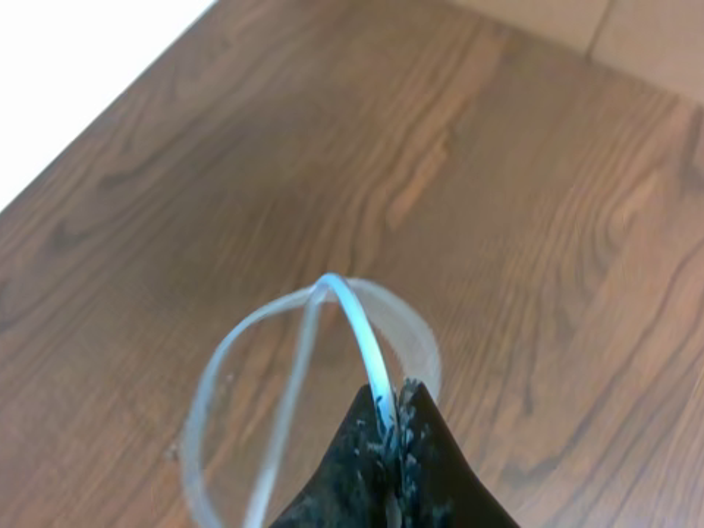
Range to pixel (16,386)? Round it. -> ~44 centimeters.
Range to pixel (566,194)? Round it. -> ~43 centimeters.
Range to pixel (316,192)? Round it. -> ~47 centimeters.
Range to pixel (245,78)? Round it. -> ~54 centimeters.
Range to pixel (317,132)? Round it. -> ~50 centimeters.
